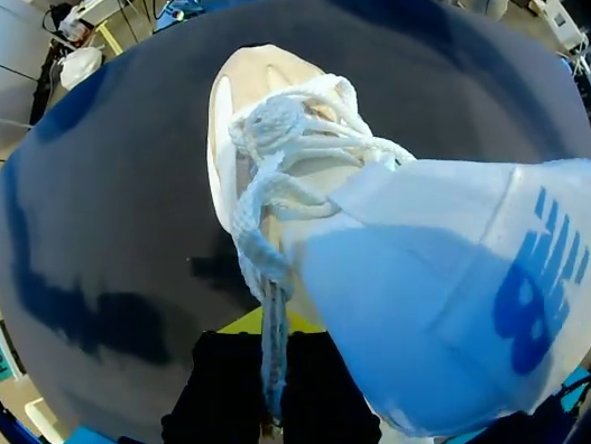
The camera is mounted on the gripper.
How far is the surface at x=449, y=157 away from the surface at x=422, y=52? 11.2 centimeters
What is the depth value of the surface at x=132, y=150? 17.8 centimeters
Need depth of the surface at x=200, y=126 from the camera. 17.6 centimeters
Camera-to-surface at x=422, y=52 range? 16.7 centimeters
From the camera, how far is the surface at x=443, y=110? 17.1 centimeters
